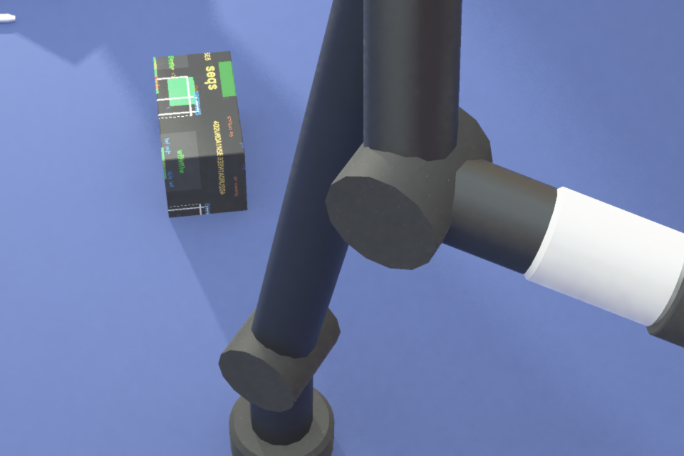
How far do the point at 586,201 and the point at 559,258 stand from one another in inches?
1.31

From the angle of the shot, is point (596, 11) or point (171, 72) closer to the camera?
point (171, 72)

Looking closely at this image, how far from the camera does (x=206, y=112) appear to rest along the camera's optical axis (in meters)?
1.174

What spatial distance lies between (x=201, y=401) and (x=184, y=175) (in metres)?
0.206

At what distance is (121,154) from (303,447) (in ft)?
1.250

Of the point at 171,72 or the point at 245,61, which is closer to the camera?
the point at 171,72

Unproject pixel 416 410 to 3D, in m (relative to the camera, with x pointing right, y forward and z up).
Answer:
(0.059, 1.061, -0.146)

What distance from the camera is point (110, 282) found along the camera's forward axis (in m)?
1.141

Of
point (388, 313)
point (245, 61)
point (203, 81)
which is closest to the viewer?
point (388, 313)

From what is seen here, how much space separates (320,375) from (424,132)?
47.7cm

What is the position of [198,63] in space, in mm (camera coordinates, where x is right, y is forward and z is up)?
(-131, 1216, 150)

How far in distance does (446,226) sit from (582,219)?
0.219 ft

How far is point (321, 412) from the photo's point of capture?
1.017m

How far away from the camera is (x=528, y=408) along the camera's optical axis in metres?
1.065

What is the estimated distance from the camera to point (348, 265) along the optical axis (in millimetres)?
1159

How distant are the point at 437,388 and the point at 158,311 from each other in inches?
9.58

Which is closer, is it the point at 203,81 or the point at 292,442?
the point at 292,442

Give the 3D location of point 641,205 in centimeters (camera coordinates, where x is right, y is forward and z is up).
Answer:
(27.3, 121.3, 2.0)

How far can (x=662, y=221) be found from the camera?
1201 millimetres

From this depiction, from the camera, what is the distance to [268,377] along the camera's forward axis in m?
0.912

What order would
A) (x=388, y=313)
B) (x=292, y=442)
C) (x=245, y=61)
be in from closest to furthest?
(x=292, y=442), (x=388, y=313), (x=245, y=61)

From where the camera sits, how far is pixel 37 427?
1.044 m

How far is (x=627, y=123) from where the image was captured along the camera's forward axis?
1284 mm
